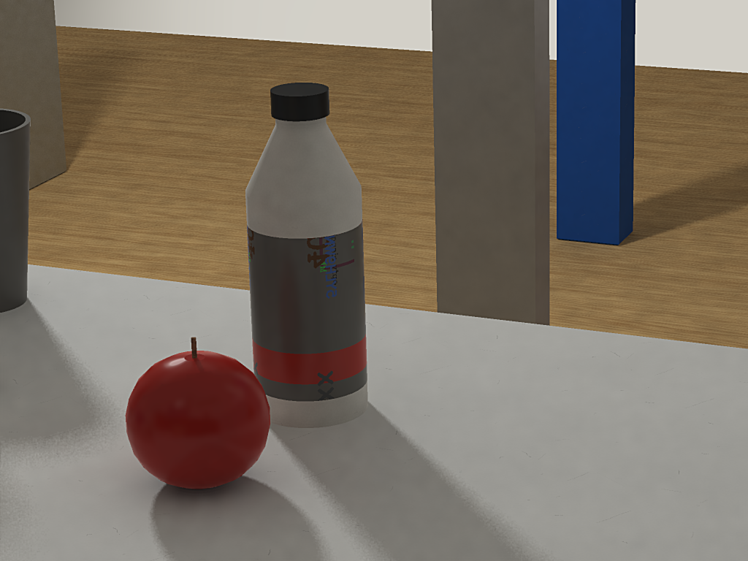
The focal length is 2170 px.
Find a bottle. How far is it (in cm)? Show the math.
Location: (307, 267)
Edge pixels: (298, 82), (313, 427)
Size in pixels = √((313 - 298)² + (427 - 82)²) = 345 px
Real size ≈ 18.0 cm
Distance from the camera = focal length · real size / size in pixels = 2170 · 18.0 / 345 = 113.2 cm
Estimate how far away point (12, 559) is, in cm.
99.6
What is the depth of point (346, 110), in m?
5.420
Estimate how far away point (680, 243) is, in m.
4.330
